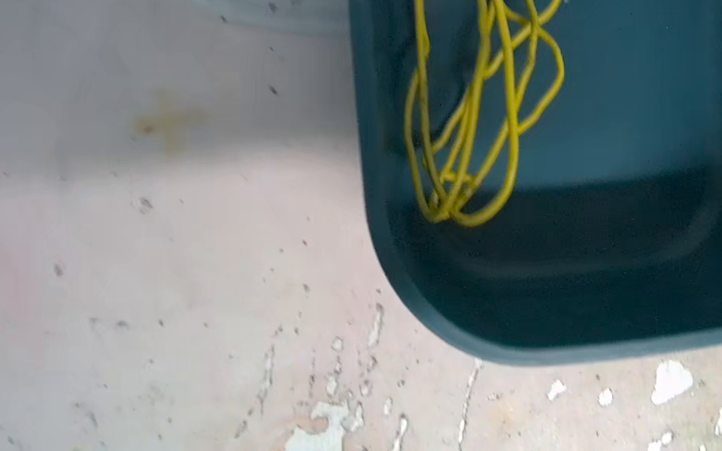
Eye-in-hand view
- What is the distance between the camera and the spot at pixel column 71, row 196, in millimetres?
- ~223 mm
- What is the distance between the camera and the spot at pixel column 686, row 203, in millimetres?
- ~199 mm
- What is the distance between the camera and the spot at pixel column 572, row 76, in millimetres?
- ~200 mm
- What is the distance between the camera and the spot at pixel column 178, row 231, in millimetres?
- ~221 mm
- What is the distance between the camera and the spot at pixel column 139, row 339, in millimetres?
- ~225 mm
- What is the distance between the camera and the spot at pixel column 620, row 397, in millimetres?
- ~212 mm
